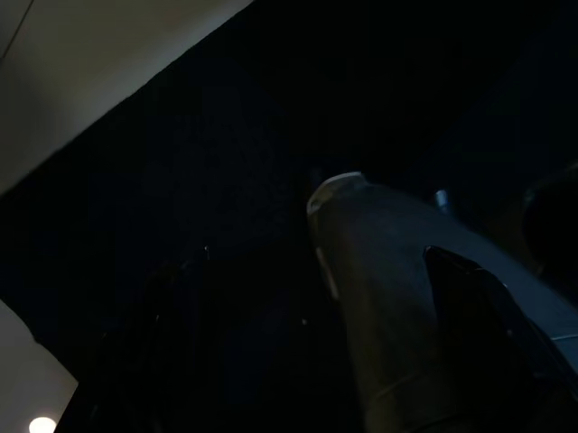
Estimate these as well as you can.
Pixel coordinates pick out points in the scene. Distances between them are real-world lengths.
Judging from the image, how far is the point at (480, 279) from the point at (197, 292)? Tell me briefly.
Close to 0.072 metres.

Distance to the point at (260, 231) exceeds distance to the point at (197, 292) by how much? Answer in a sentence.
That's about 0.555 metres.

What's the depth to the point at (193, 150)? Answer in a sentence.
That's 0.632 metres.

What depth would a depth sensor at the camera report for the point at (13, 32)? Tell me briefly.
Somewhere near 0.600 metres.

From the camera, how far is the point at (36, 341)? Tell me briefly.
0.679 metres or so.

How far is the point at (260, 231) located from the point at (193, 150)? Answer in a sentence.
It comes to 0.187 metres.

